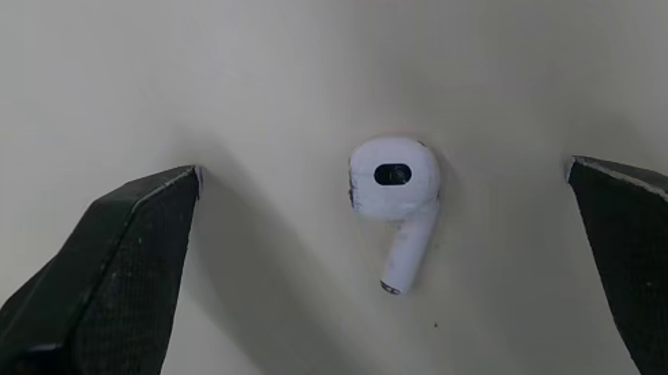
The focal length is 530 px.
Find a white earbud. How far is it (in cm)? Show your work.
Location: (393, 171)
Edges: (364, 216), (438, 216)
Apparent span = 438 - 364 = 74 px
True span ≈ 1.4 cm
Depth = focal length · true span / apparent span = 530 · 1.4 / 74 = 10.0 cm
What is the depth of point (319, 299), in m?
0.108
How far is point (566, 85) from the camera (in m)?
0.099
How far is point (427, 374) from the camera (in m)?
0.112
